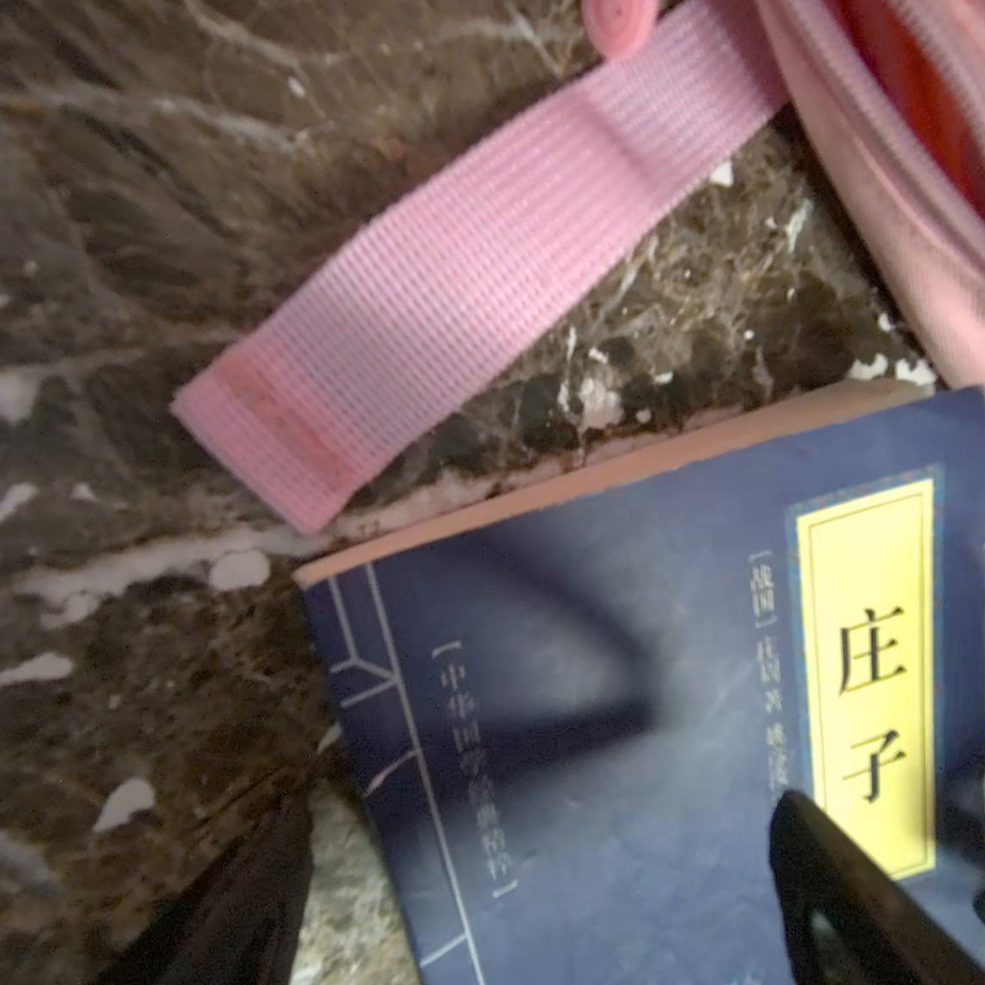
Prompt: Does the yellow title label lie closer than 17 cm to the tips of the claw?
Options: Yes | No
Response: Yes

Prompt: How far is the loose pink strap from the end of the gripper fingers?
Options: 4.8 cm | 7.9 cm
Response: 7.9 cm

